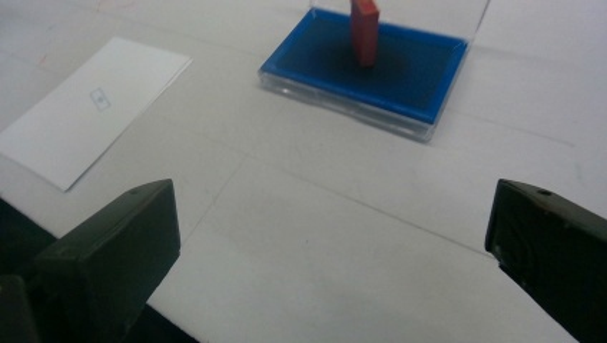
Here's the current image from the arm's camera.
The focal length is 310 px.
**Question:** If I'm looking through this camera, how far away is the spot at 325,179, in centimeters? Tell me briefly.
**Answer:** The camera is separated from the spot at 325,179 by 20.1 cm.

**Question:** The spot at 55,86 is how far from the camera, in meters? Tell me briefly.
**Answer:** The distance from the camera to the spot at 55,86 is 0.287 m.

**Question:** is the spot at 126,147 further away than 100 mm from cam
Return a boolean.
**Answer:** true

